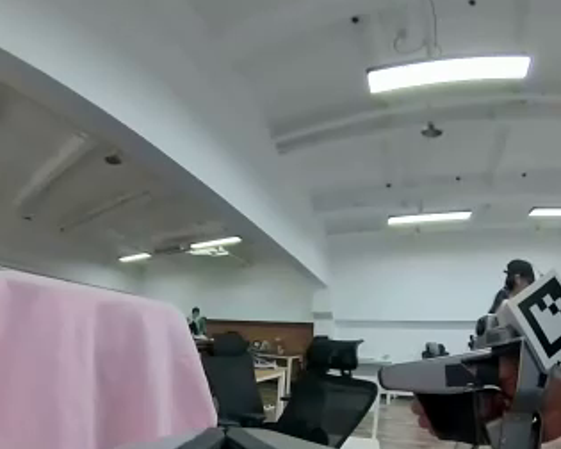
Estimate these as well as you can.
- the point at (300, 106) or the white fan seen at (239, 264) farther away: Not found
- far object the pink garment seen at (45, 387) vs the point at (351, 355): point at (351, 355)
- spatial distance the point at (296, 154) to the point at (419, 314) (metres): 3.7
- the point at (216, 271) camera distance (metres): 6.5
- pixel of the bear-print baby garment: Not found
